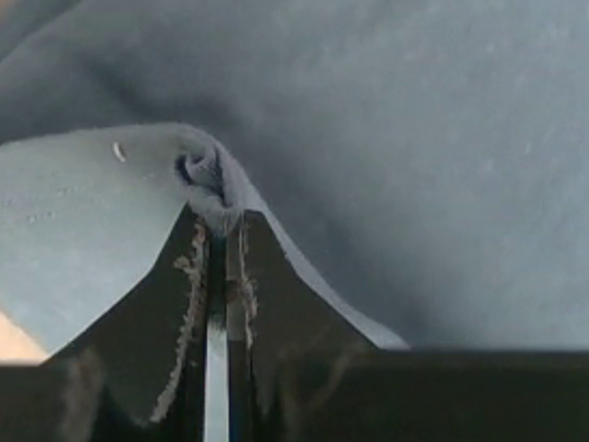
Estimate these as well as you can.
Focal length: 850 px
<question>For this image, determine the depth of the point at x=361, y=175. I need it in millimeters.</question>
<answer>258 mm</answer>
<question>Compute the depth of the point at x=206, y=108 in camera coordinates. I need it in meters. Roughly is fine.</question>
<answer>0.23 m</answer>
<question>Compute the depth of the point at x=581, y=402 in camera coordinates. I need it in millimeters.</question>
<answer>35 mm</answer>
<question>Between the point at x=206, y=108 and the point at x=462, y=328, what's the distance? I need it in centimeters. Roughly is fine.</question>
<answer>13 cm</answer>
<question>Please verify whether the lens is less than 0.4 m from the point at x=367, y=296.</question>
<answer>yep</answer>
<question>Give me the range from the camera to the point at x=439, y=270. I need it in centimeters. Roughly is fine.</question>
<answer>28 cm</answer>
